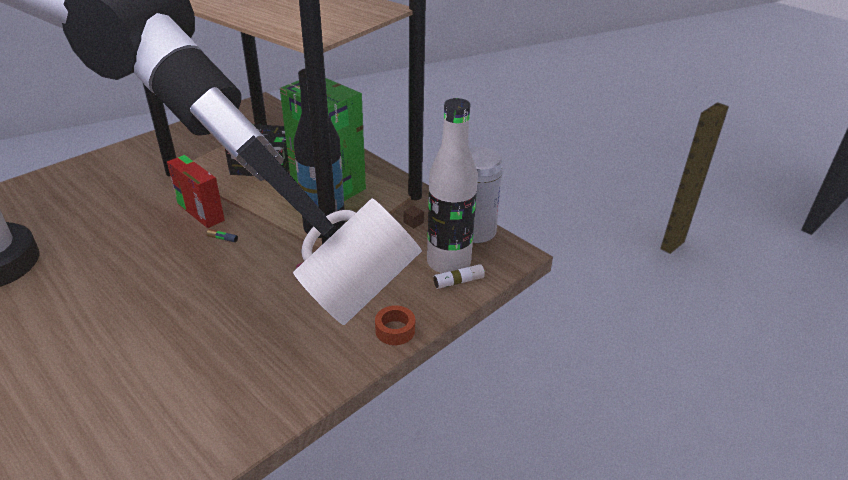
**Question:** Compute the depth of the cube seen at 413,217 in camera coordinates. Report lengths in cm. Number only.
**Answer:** 94.2

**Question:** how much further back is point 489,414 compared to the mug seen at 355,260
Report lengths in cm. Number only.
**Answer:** 120.1

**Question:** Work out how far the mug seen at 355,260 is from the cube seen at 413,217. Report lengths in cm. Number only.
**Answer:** 38.6

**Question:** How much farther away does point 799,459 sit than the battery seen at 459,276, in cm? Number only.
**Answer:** 82.0

